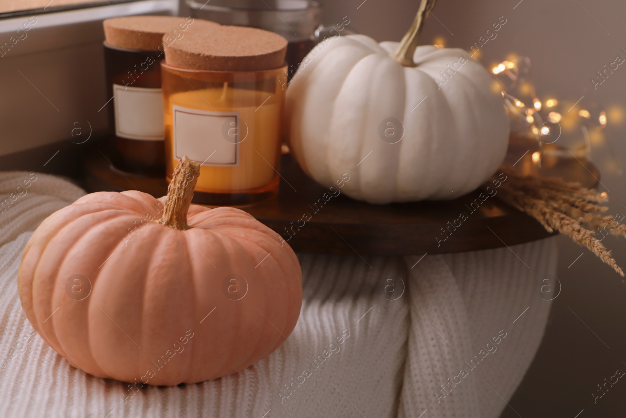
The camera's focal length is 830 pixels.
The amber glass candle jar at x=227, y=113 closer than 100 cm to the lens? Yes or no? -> yes
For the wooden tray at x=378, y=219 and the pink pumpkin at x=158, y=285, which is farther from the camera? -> wooden tray
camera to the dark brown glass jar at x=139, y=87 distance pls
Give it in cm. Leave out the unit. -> 59.5
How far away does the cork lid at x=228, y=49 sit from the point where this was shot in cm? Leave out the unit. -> 53.4
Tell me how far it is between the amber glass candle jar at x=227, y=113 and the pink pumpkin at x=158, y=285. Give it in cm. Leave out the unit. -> 14.6
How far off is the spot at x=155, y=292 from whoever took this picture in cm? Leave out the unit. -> 43.1
